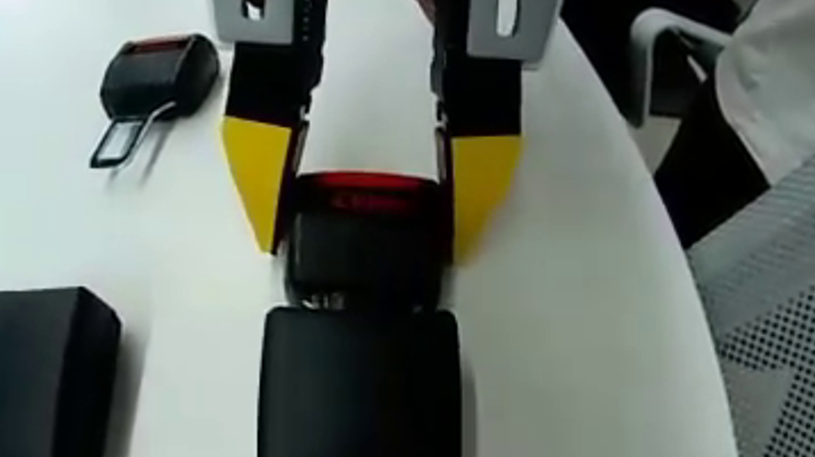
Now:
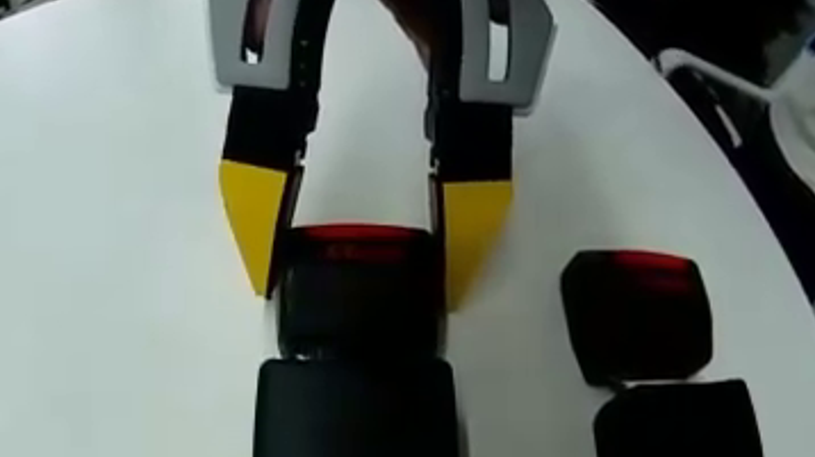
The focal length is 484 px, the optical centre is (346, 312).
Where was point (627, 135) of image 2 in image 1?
hidden
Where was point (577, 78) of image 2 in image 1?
hidden
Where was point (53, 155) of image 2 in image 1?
out of view
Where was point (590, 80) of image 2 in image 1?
hidden
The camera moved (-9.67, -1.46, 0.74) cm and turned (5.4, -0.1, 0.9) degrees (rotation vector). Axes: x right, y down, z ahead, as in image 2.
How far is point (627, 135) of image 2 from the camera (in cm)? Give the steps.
Same point in image 1: hidden, so can't triangulate
Depth ≈ 22.9 cm
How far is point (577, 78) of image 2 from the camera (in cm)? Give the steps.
Same point in image 1: hidden, so can't triangulate
Depth ≈ 26.1 cm
